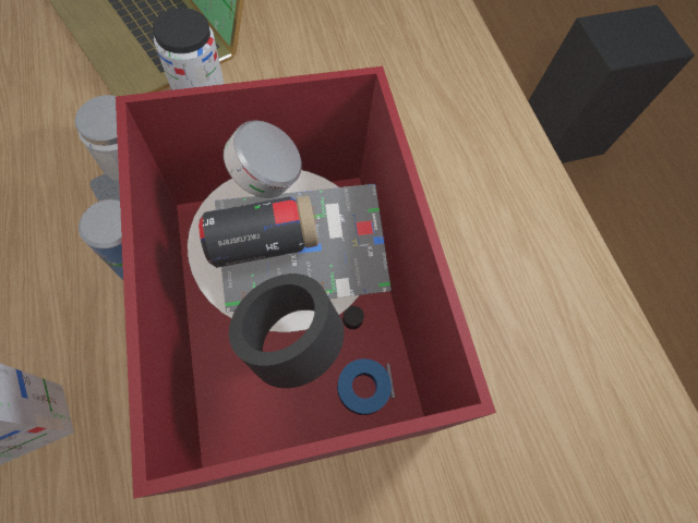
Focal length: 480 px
**Is the jar at column 187, row 49 less than 200 cm from the camera? True or false?**
true

**Please verify whether the lens is less than 20 cm from point column 208, row 122. True or false?**
false

**For this image, is the camera closer to the cap at column 352, row 317 or not, when compared with the can at column 262, row 159? True or false?**
false

**Seen from the camera, which is farther off, point column 395, row 293 or point column 373, row 280? Tell me briefly.**
That's point column 395, row 293.

**What's the depth to point column 269, row 394? Answer in cm. Tell me briefly.**
Approximately 61.6 cm.

**Identify whichever of point column 163, row 160 and point column 430, row 228 lies farther from the camera. Tell me briefly.**
Point column 163, row 160 is further.

**Quick one: depth of point column 646, row 356? Answer in cm. Tell me briefly.**
About 67.6 cm from the camera.

